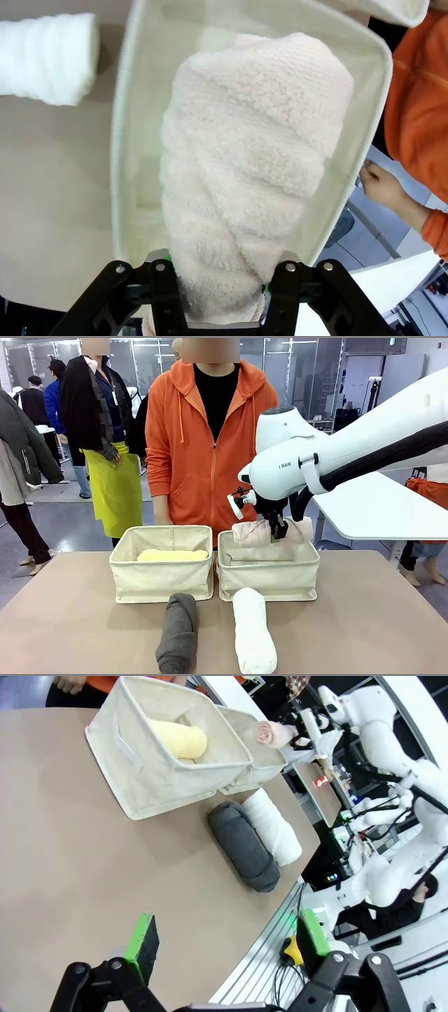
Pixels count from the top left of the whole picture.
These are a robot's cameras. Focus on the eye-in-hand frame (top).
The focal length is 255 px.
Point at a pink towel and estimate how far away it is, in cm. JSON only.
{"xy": [252, 175], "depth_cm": 8.5}
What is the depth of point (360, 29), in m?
0.158
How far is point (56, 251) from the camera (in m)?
0.318
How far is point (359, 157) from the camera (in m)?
0.229
